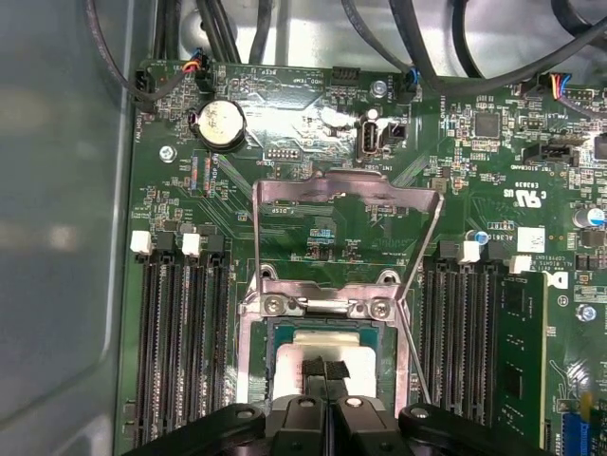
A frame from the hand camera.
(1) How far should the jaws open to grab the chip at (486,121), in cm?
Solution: 1.2 cm
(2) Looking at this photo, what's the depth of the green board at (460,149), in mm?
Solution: 177 mm
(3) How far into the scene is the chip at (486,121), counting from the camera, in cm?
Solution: 17.8 cm
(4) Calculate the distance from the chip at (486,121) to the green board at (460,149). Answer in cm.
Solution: 1.9 cm
